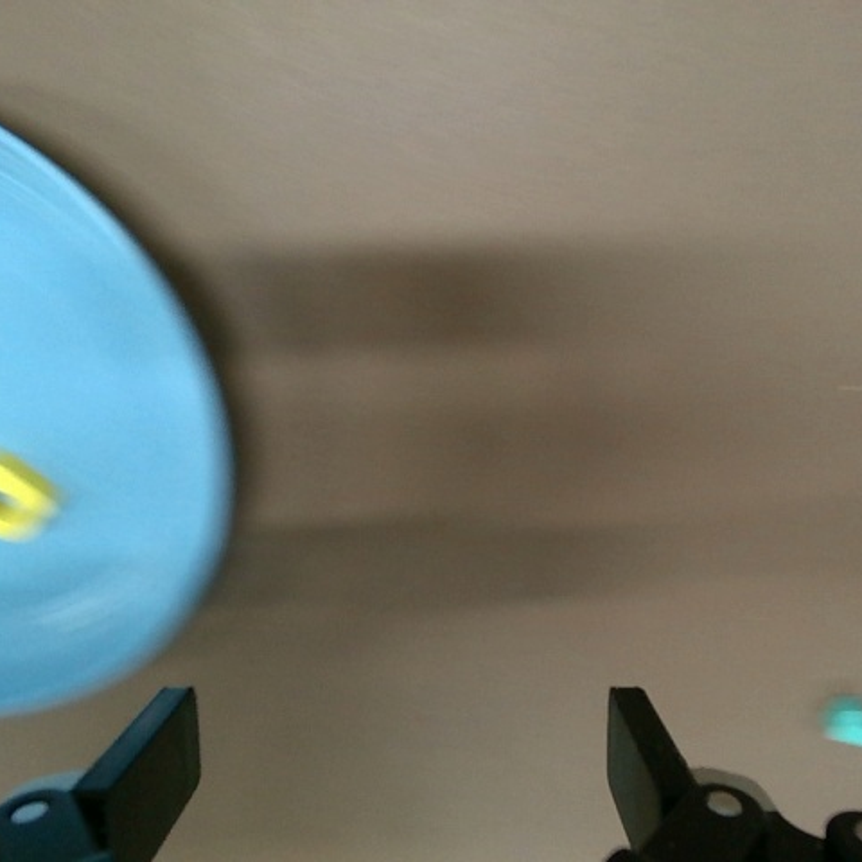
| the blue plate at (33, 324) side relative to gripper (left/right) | left |
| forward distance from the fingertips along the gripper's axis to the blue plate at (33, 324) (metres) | 0.048 |
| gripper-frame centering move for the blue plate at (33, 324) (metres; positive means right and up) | -0.113, 0.092 |
